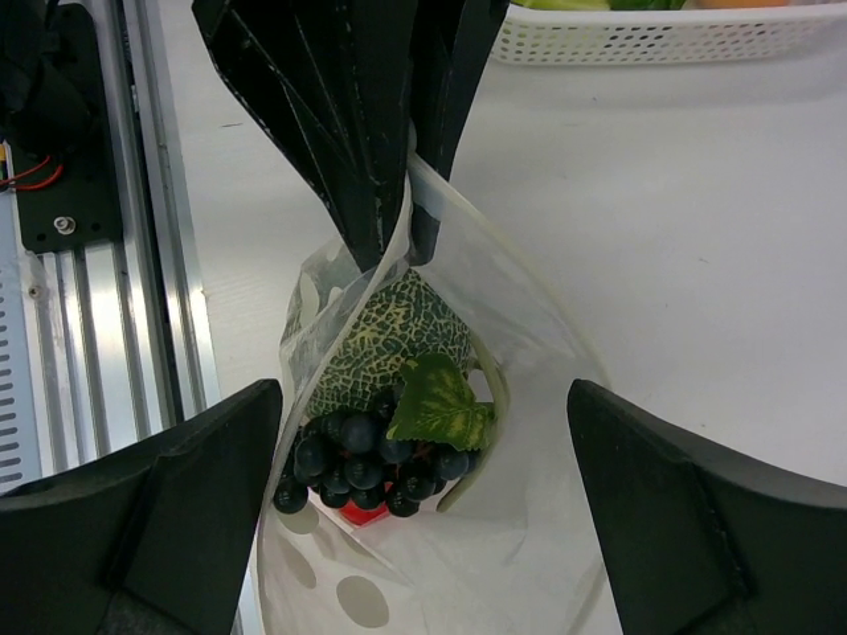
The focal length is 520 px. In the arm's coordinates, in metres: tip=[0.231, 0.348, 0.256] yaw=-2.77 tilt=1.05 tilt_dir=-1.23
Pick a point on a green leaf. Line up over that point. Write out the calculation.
Green leaf: pixel (440, 410)
Going straight down, the gripper lands at: (414, 400)
Error right in the image ≈ 0.011 m
Error up in the image ≈ -0.004 m
Image right, in the arm's axes = (cos(yaw), sin(yaw)) = (cos(-2.77), sin(-2.77)) = (-0.932, -0.363)
Image up, in the arm's axes = (-sin(yaw), cos(yaw)) = (0.363, -0.932)
Move = error right * image right + error up * image up = 0.011 * (-0.932, -0.363) + (-0.004) * (0.363, -0.932) = (-0.012, 0.000) m
New position = tip + move = (0.231, 0.348) + (-0.012, 0.000) = (0.219, 0.348) m
Distance to move = sqrt((-0.012)^2 + 0.000^2) = 0.012 m
Already lined up (within 0.02 m)? 0.012 < 0.02, so yes
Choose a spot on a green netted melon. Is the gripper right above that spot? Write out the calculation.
Green netted melon: pixel (404, 323)
Going straight down, the gripper lands at: (414, 400)
Error right in the image ≈ -0.005 m
Error up in the image ≈ 0.036 m
Image right, in the arm's axes = (cos(yaw), sin(yaw)) = (cos(-2.77), sin(-2.77)) = (-0.932, -0.363)
Image up, in the arm's axes = (-sin(yaw), cos(yaw)) = (0.363, -0.932)
Move = error right * image right + error up * image up = -0.005 * (-0.932, -0.363) + 0.036 * (0.363, -0.932) = (0.018, -0.032) m
New position = tip + move = (0.231, 0.348) + (0.018, -0.032) = (0.249, 0.316) m
Distance to move = sqrt(0.018^2 + (-0.032)^2) = 0.037 m
Lined up (within 0.02 m)? 0.037 >= 0.02, so no
